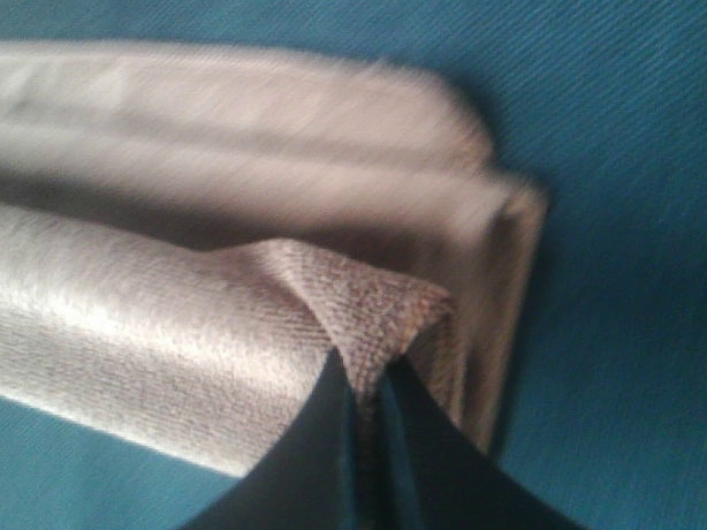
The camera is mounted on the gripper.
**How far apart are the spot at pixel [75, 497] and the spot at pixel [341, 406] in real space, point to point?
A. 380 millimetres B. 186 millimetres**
B.

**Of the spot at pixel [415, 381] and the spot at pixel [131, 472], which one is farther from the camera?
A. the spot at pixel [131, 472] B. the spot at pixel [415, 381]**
A.

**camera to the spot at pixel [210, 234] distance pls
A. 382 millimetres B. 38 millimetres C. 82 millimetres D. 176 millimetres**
D.

